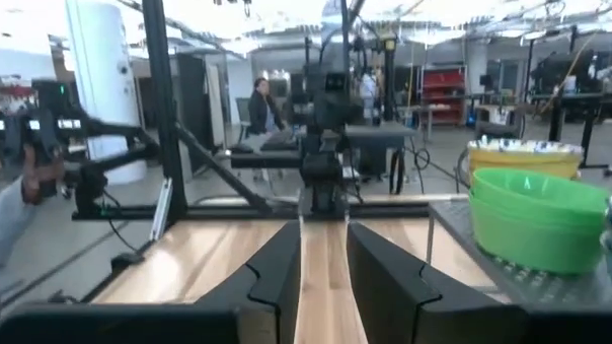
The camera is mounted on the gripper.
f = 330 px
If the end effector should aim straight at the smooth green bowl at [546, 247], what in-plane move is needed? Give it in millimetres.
197 to the right, 90 down
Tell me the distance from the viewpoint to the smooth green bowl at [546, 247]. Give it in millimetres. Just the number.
268
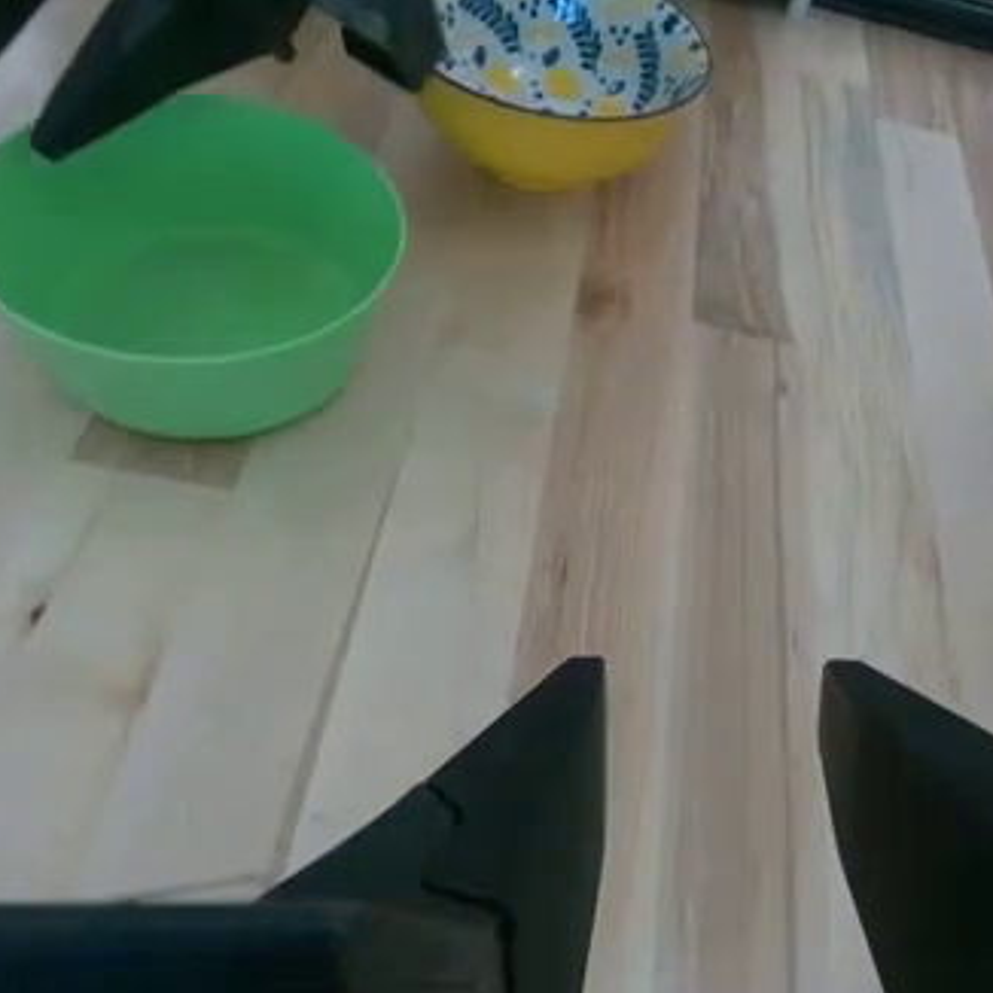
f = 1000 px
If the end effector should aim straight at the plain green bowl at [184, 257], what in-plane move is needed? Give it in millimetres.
157 to the left, 26 up
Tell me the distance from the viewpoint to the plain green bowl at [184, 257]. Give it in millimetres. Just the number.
328
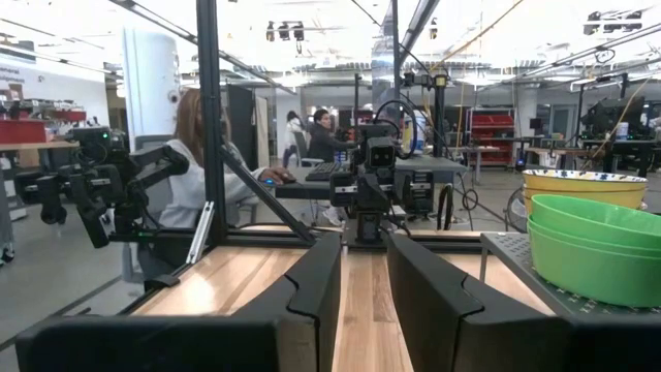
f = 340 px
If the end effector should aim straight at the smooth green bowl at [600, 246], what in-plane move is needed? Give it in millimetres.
191 to the right, 72 down
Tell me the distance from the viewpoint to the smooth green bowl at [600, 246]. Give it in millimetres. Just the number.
250
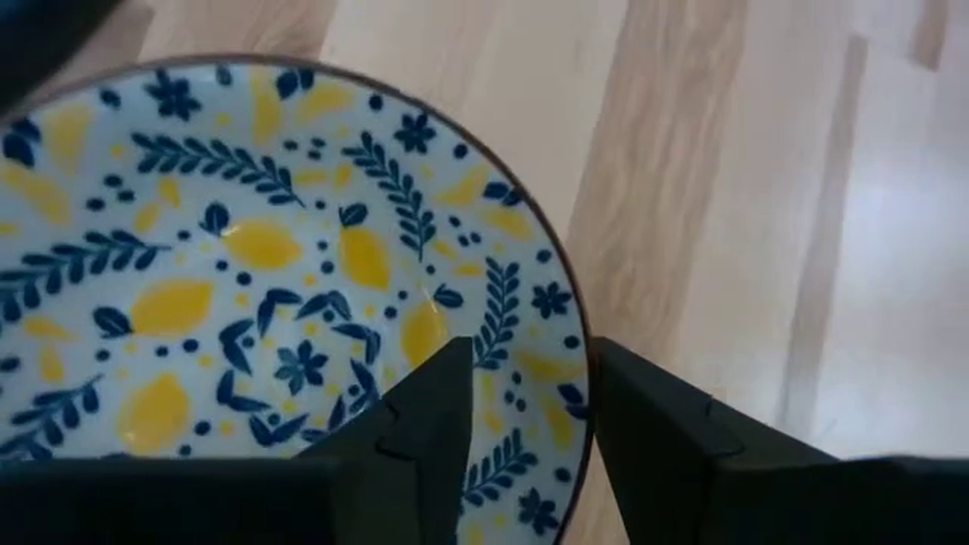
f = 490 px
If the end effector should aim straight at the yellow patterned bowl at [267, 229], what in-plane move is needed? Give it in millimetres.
62 to the left, 27 up
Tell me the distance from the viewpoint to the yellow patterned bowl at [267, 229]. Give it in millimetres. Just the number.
114
